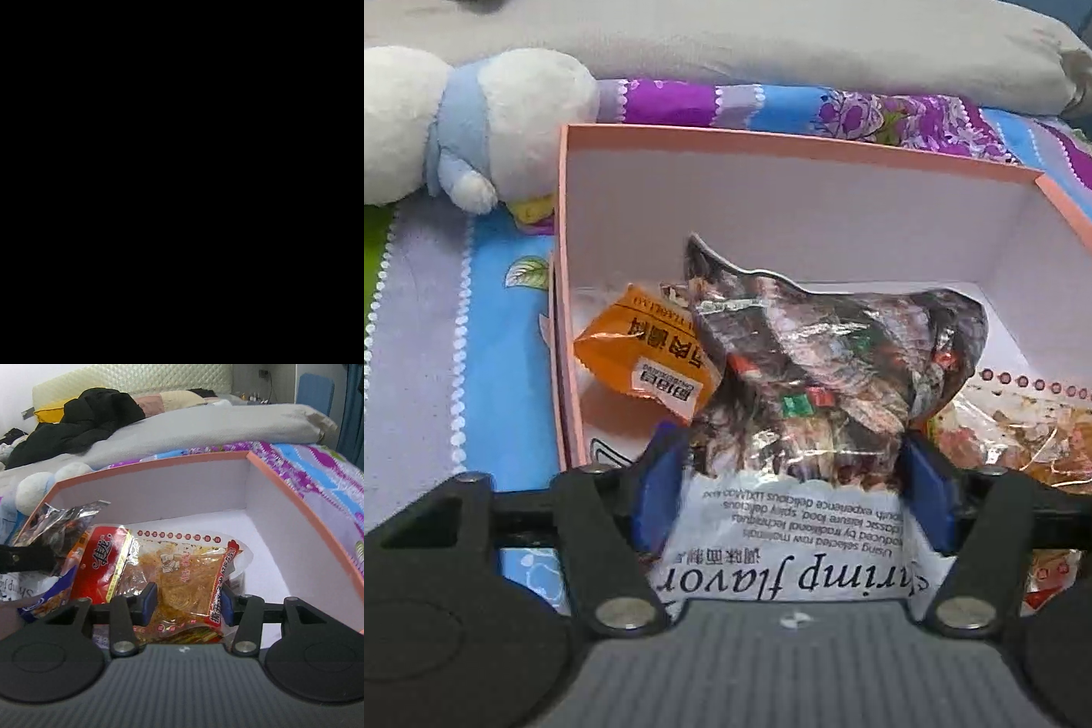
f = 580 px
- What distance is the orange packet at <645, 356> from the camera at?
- 28.1 centimetres
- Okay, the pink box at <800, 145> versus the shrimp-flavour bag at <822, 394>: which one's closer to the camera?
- The shrimp-flavour bag
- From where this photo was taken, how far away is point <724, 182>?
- 30.2 centimetres
